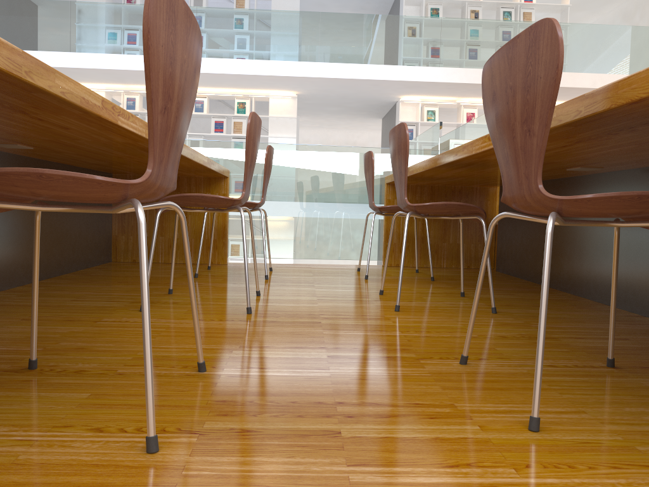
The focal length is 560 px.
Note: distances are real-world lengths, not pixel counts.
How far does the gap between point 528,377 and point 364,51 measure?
783 cm

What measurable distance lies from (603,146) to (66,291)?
2.03 meters

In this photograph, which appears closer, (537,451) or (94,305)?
(537,451)

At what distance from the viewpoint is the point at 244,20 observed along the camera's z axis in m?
8.30

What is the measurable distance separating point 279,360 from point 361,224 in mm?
2549

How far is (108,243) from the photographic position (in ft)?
11.5

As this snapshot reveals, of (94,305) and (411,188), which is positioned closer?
(94,305)

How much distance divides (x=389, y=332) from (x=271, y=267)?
1.69 m

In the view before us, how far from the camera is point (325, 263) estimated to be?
45.3ft

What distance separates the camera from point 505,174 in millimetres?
1186

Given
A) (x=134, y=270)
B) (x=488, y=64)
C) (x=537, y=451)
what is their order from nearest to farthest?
1. (x=537, y=451)
2. (x=488, y=64)
3. (x=134, y=270)

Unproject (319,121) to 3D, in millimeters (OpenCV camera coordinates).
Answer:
(-104, -2671, 12307)

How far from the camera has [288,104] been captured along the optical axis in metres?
9.48

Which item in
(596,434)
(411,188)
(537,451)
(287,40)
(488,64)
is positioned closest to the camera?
(537,451)

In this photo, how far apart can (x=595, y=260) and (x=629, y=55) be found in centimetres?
762

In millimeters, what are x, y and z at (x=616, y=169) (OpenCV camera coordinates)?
(1169, -295, 2246)

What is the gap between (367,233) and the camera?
12.6 ft

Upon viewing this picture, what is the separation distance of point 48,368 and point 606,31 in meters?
9.46

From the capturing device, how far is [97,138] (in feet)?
5.61

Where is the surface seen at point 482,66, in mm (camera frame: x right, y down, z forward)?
(2387, -2674, 8485)

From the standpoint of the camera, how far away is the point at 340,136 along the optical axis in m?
13.7

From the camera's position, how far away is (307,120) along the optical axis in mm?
12182

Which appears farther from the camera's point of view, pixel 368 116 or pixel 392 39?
pixel 368 116
